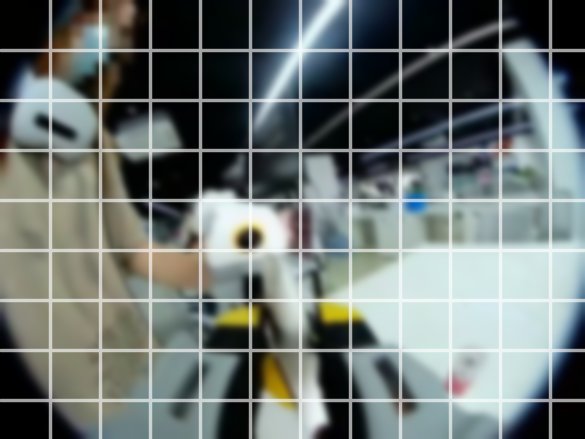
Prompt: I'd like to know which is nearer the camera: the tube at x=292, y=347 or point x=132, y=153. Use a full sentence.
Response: Measured from the camera, the closer of the tube at x=292, y=347 and point x=132, y=153 is the tube at x=292, y=347.

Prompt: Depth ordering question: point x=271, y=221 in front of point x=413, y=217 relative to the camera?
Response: yes

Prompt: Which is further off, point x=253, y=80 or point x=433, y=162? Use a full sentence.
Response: Of point x=253, y=80 and point x=433, y=162, the more remote from the camera is point x=433, y=162.

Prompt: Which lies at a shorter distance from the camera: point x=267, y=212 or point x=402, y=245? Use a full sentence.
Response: Between point x=267, y=212 and point x=402, y=245, the one closer to the camera is point x=267, y=212.

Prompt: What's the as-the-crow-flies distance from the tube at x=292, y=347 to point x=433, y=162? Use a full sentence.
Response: The actual distance between the tube at x=292, y=347 and point x=433, y=162 is close to 6.25 m.

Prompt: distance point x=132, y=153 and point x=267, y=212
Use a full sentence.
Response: Taking depth into account, point x=132, y=153 and point x=267, y=212 are 3.31 m apart.

